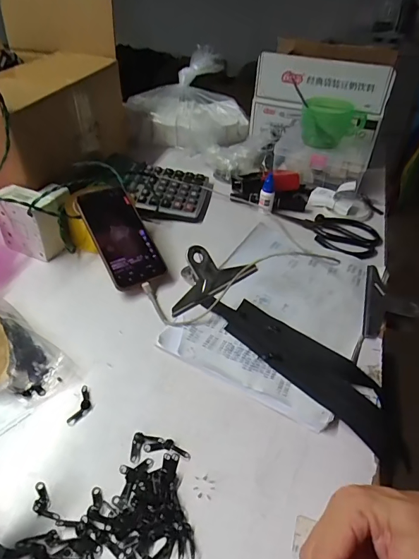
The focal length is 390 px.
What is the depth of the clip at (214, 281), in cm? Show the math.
Opposite edges: (198, 245), (174, 318)
Physical size parallel to the image plane ≈ 10.4 cm
Size in pixels = √((198 - 174)² + (318 - 245)²) = 77 px
Distance from the camera = focal length × physical size / size in pixels = 390 × 10.4 / 77 = 52.7 cm
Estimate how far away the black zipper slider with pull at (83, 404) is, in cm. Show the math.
Opposite edges: (87, 386), (69, 425)
Physical size parallel to the image plane ≈ 4.4 cm
Size in pixels = √((87 - 69)² + (425 - 386)²) = 43 px
Distance from the camera = focal length × physical size / size in pixels = 390 × 4.4 / 43 = 39.9 cm
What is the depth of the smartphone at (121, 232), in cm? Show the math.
Opposite edges: (98, 189), (143, 284)
Physical size parallel to the image plane ≈ 14.8 cm
Size in pixels = √((143 - 98)² + (284 - 189)²) = 105 px
Distance from the camera = focal length × physical size / size in pixels = 390 × 14.8 / 105 = 55.0 cm
